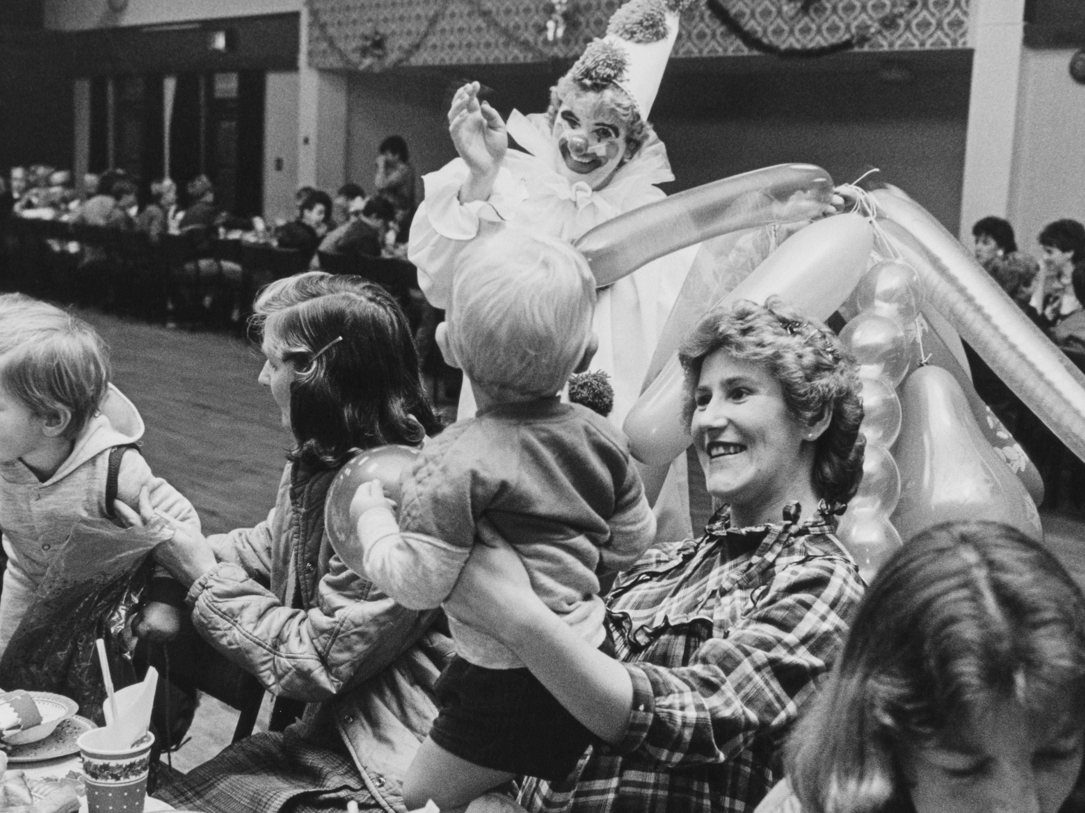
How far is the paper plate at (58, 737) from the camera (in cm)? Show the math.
Edge pixels: (11, 763), (93, 722)
Real size ≈ 11.6 cm
Size in the image = √((93 − 11)² + (763 − 722)²) = 92 px
Focal length ≈ 1390 px
Distance = focal length × real size ÷ size in the image = 1390 × 11.6 ÷ 92 = 175.3 cm
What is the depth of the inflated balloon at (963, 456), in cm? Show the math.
Edge pixels: (926, 365), (926, 528)
Real size ≈ 26.0 cm
Size in the image = 528 − 365 = 163 px
Distance = focal length × real size ÷ size in the image = 1390 × 26.0 ÷ 163 = 221.7 cm
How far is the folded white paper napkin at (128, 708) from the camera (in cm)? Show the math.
Edge pixels: (149, 667), (124, 748)
Real size ≈ 9.3 cm
Size in the image = √((149 − 124)² + (748 − 667)²) = 85 px
Distance = focal length × real size ÷ size in the image = 1390 × 9.3 ÷ 85 = 152.1 cm
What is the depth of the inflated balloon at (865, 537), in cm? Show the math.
Edge pixels: (848, 504), (883, 563)
Real size ≈ 10.1 cm
Size in the image = √((883 − 848)² + (563 − 504)²) = 69 px
Distance = focal length × real size ÷ size in the image = 1390 × 10.1 ÷ 69 = 203.5 cm
